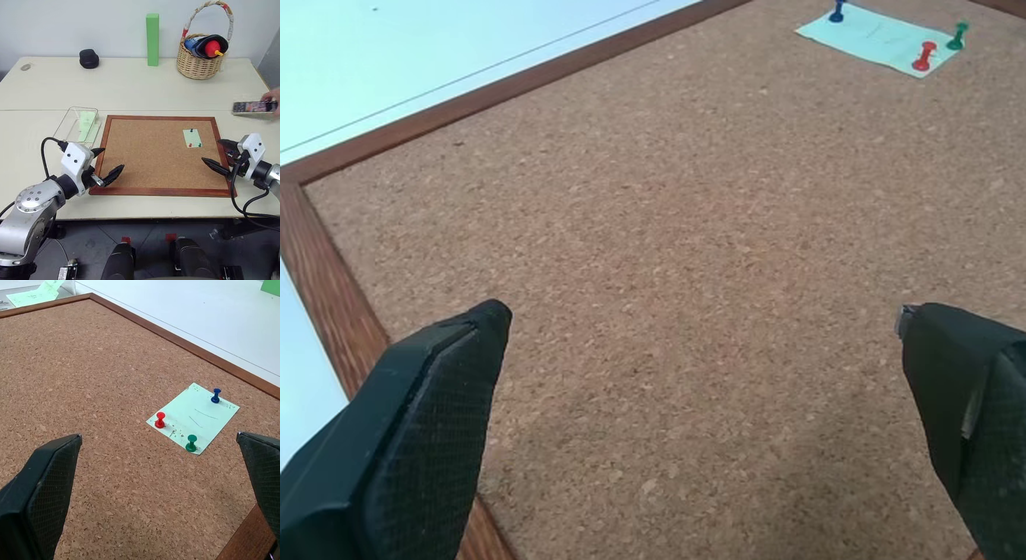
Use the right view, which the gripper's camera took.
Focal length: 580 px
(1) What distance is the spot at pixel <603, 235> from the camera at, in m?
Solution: The spot at pixel <603, 235> sits 0.212m from the camera.
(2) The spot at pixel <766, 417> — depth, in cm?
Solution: The spot at pixel <766, 417> is at a depth of 15.9cm.
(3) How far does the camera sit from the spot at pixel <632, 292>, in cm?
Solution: From where the picture was taken, the spot at pixel <632, 292> is about 19.3cm away.
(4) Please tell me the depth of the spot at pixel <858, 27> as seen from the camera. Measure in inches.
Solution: From where the picture was taken, the spot at pixel <858, 27> is about 12.4in away.
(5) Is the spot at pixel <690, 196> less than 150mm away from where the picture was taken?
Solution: No.
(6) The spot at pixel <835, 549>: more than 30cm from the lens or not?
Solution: No.
